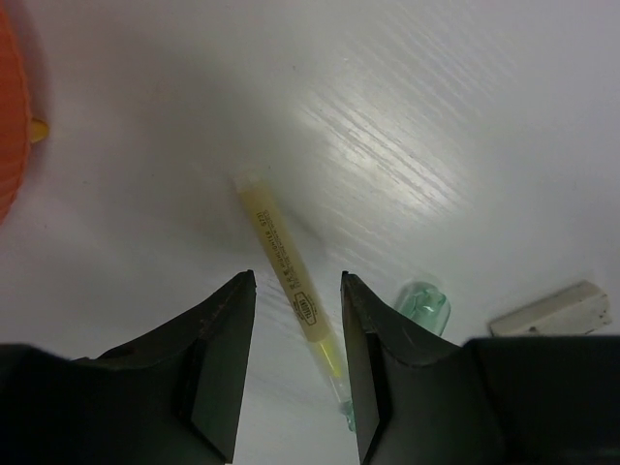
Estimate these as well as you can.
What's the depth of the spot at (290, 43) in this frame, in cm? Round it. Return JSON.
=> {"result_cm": 14}
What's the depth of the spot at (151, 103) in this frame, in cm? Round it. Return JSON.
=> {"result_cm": 14}
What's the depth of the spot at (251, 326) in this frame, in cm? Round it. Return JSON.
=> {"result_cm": 15}
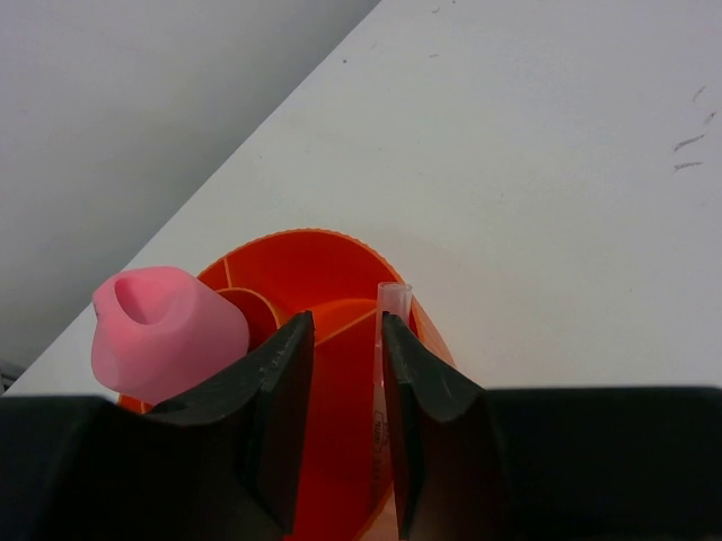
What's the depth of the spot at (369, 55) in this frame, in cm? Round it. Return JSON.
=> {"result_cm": 44}
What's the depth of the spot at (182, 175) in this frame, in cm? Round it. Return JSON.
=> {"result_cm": 54}
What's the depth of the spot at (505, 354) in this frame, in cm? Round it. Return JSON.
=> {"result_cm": 24}
